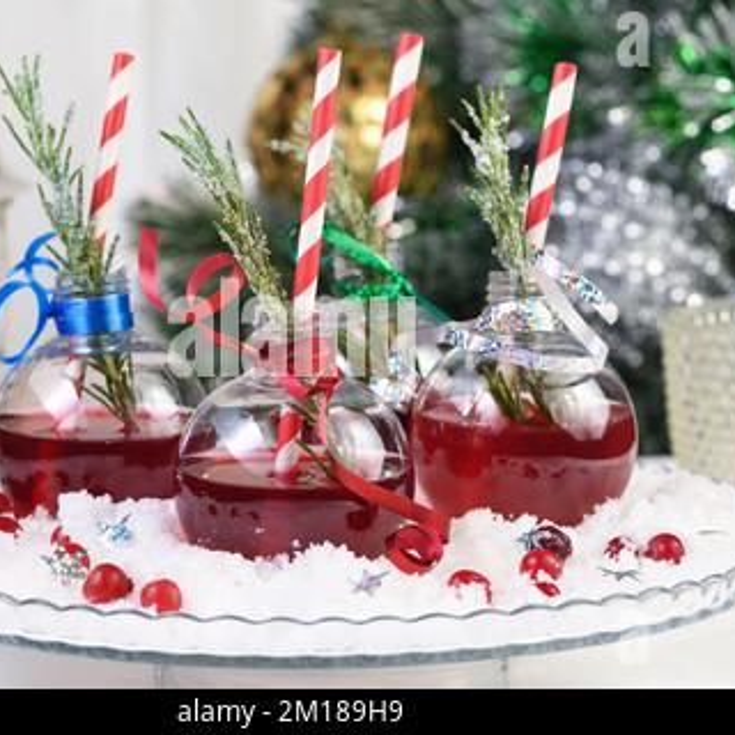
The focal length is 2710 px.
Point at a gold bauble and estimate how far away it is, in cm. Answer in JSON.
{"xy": [350, 122], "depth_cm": 139.1}
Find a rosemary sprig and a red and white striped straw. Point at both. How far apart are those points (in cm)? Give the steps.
Rosemary sprig: at (508, 242), depth ≈ 98.7 cm
Red and white striped straw: at (311, 235), depth ≈ 94.6 cm
Difference in the image plane ≈ 7.2 cm
Depth difference = 98.7 − 94.6 = 4.1 cm
Distance = √(difference in the image plane² + depth difference²) = √(7.2² + 4.1²) = 8.3 cm
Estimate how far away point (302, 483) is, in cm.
92.6
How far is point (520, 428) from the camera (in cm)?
97.9
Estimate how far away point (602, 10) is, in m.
1.329
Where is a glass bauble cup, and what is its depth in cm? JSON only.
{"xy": [522, 416], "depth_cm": 98.2}
